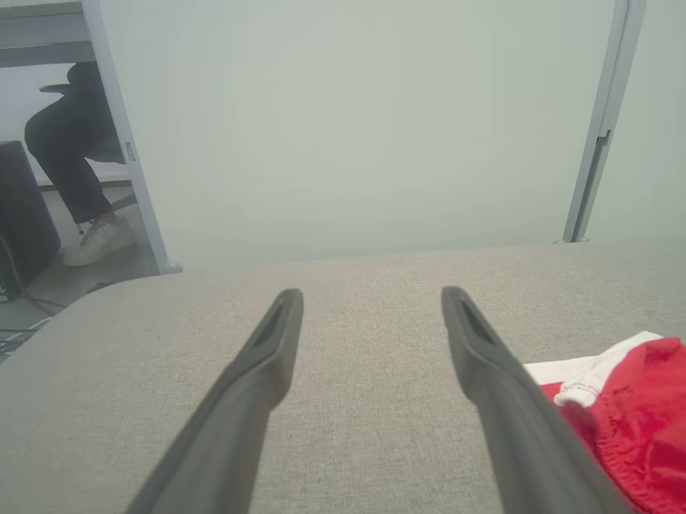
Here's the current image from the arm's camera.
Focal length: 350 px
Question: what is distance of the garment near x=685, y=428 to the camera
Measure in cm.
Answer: 17.4

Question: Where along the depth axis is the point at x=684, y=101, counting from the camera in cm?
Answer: 70.9

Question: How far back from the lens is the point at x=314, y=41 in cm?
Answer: 66.2

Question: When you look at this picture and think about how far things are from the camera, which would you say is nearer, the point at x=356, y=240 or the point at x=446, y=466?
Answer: point at x=446, y=466

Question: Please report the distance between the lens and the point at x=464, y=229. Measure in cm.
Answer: 82.7

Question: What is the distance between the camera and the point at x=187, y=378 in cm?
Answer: 29.8

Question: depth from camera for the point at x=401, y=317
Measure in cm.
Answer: 34.9

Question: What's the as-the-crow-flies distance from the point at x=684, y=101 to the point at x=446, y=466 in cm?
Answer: 100.1

